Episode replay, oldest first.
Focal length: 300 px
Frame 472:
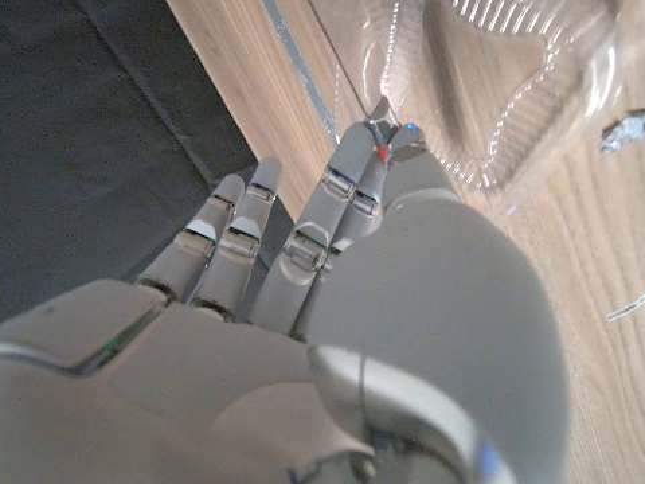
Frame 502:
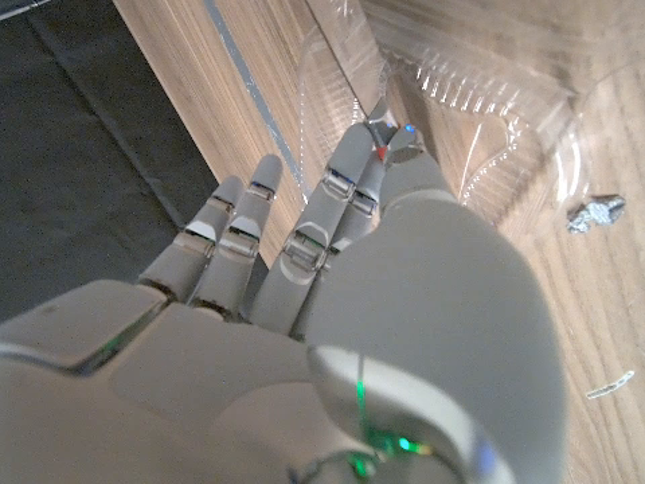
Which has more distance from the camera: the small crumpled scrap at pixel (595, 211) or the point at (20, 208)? the point at (20, 208)
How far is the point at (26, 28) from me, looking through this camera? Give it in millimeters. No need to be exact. 396 millimetres
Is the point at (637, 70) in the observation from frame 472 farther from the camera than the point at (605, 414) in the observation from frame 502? no
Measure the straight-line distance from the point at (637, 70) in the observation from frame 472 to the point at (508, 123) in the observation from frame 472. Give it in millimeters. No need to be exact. 53 millimetres
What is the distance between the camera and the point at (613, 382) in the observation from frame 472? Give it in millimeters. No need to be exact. 237 millimetres
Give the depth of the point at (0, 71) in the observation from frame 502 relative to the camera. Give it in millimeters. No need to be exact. 380 millimetres
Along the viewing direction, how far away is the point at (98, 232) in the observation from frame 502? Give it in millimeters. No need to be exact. 432 millimetres
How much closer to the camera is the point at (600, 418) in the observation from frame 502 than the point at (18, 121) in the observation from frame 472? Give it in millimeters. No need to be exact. 199 millimetres
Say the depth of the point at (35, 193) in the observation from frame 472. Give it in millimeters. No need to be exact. 410 millimetres
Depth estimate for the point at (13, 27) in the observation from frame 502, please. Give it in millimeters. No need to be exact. 390 millimetres
